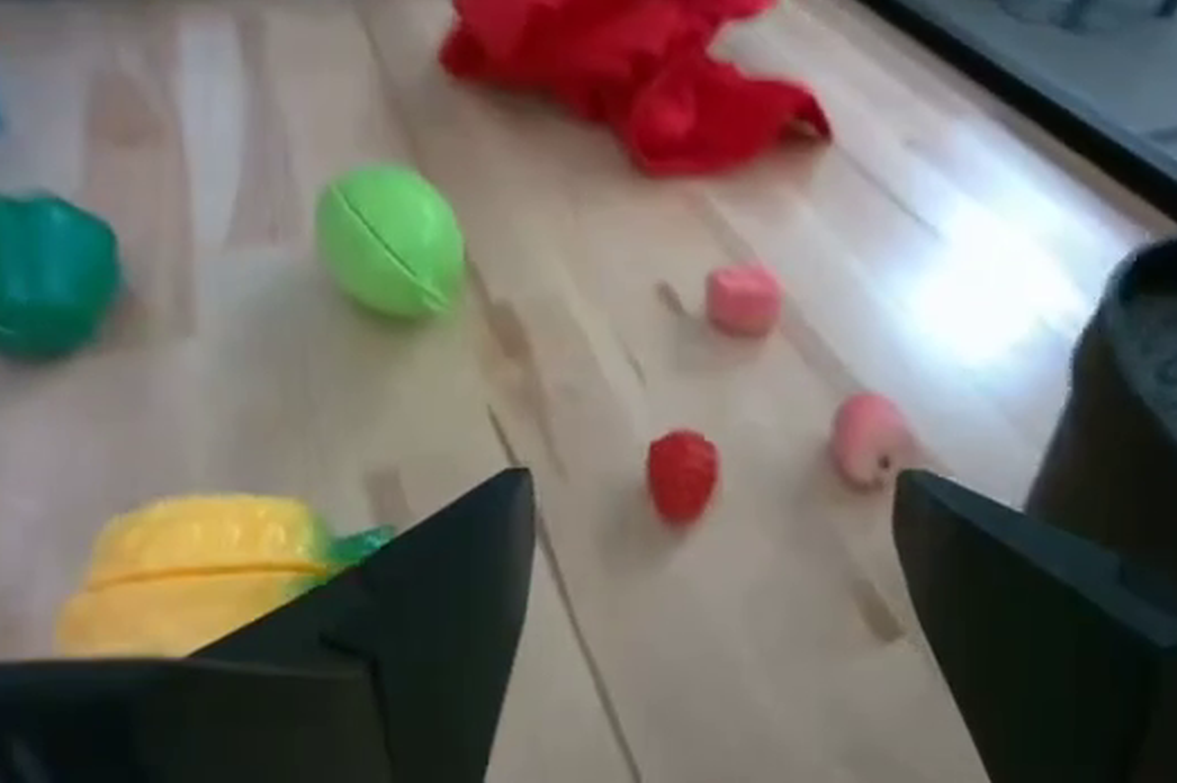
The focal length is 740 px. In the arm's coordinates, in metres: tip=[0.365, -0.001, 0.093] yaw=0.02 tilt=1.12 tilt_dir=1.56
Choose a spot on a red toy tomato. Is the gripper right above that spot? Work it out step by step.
Red toy tomato: at (680, 453)
Where the gripper would land: (679, 736)
Error right in the picture ~ -0.001 m
Error up in the picture ~ 0.074 m
Picture right, in the arm's axes = (cos(yaw), sin(yaw)) = (cos(0.02), sin(0.02)) = (1.000, 0.020)
Picture up, in the arm's axes = (-sin(yaw), cos(yaw)) = (-0.020, 1.000)
Move = error right * picture right + error up * picture up = -0.001 * (1.000, 0.020) + 0.074 * (-0.020, 1.000) = (-0.002, 0.074) m
Target = tip + move = (0.365, -0.001) + (-0.002, 0.074) = (0.363, 0.073) m
Distance to move = sqrt((-0.002)**2 + 0.074**2) = 0.074 m
Lined up (within 0.02 m)? 0.074 >= 0.02, so no
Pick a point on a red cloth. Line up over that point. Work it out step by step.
Red cloth: at (595, 39)
Where the gripper would land: (679, 736)
Error right in the picture ~ -0.042 m
Error up in the picture ~ 0.292 m
Picture right, in the arm's axes = (cos(yaw), sin(yaw)) = (cos(0.02), sin(0.02)) = (1.000, 0.020)
Picture up, in the arm's axes = (-sin(yaw), cos(yaw)) = (-0.020, 1.000)
Move = error right * picture right + error up * picture up = -0.042 * (1.000, 0.020) + 0.292 * (-0.020, 1.000) = (-0.048, 0.291) m
Target = tip + move = (0.365, -0.001) + (-0.048, 0.291) = (0.317, 0.290) m
Distance to move = sqrt((-0.048)**2 + 0.291**2) = 0.295 m
Lined up before moving (within 0.02 m)? 0.295 >= 0.02, so no
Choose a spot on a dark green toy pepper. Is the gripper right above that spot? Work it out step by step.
Dark green toy pepper: at (30, 246)
Where the gripper would land: (679, 736)
Error right in the picture ~ -0.211 m
Error up in the picture ~ 0.127 m
Picture right, in the arm's axes = (cos(yaw), sin(yaw)) = (cos(0.02), sin(0.02)) = (1.000, 0.020)
Picture up, in the arm's axes = (-sin(yaw), cos(yaw)) = (-0.020, 1.000)
Move = error right * picture right + error up * picture up = -0.211 * (1.000, 0.020) + 0.127 * (-0.020, 1.000) = (-0.214, 0.123) m
Target = tip + move = (0.365, -0.001) + (-0.214, 0.123) = (0.151, 0.122) m
Distance to move = sqrt((-0.214)**2 + 0.123**2) = 0.247 m
Lined up (within 0.02 m)? 0.247 >= 0.02, so no
